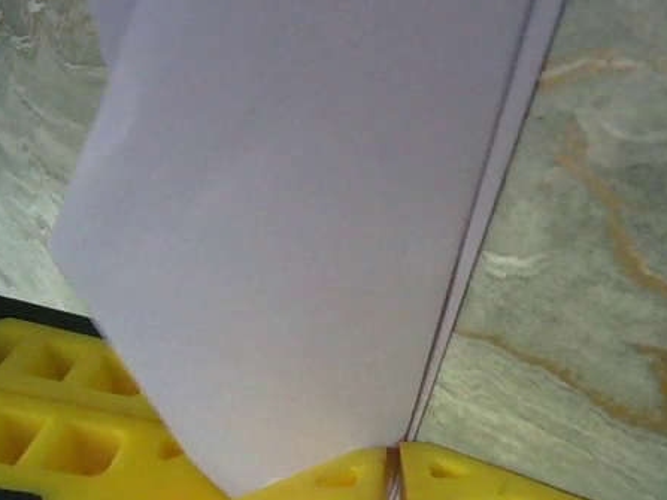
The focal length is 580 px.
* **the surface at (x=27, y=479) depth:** 92 millimeters
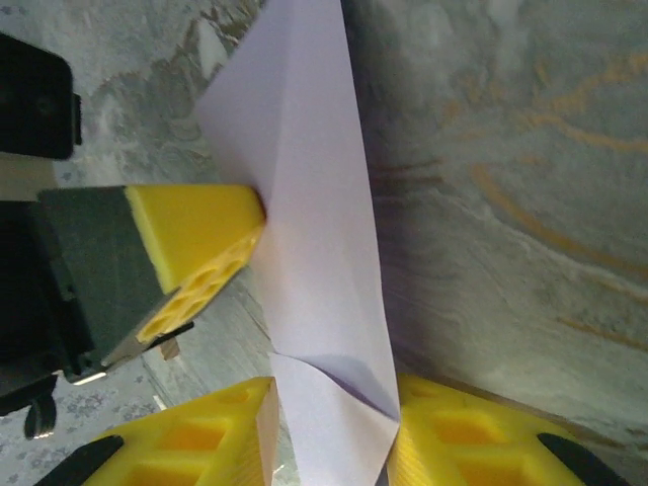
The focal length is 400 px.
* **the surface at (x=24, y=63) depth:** 147 millimeters
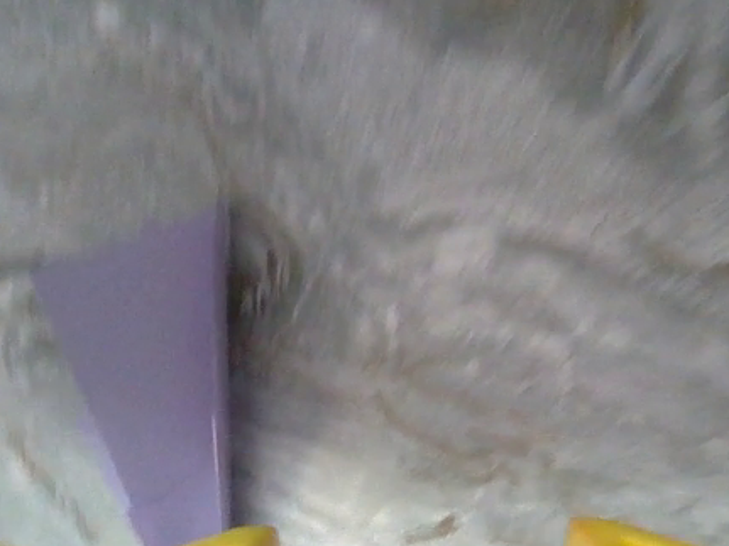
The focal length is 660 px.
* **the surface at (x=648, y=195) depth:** 173 millimeters
